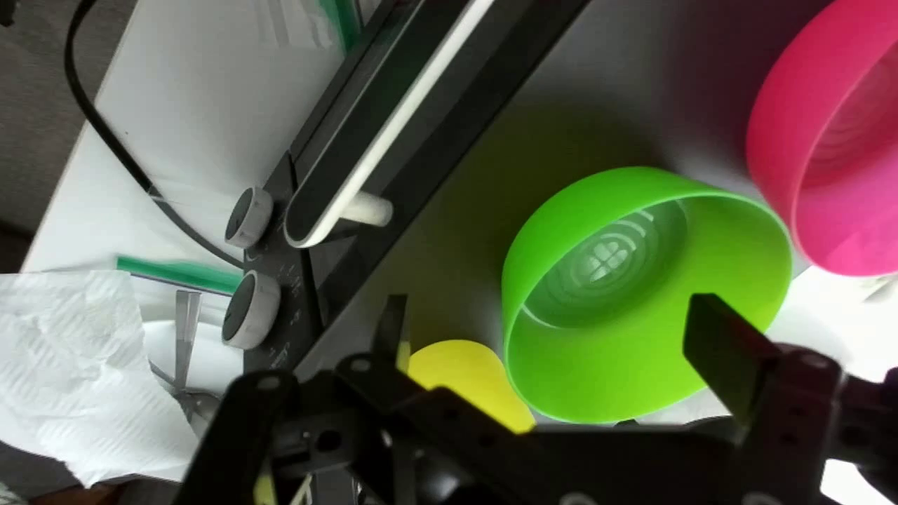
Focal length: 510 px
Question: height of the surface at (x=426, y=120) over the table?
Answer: 6.8 inches

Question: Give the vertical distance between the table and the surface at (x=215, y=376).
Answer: 0.0 inches

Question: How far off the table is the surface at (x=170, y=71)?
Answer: 0.0 inches

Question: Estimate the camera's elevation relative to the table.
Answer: 15.4 inches

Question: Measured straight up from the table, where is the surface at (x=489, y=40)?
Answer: 6.9 inches

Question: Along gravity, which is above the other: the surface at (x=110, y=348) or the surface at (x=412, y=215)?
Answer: The surface at (x=412, y=215)

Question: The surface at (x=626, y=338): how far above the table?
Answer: 8.7 inches

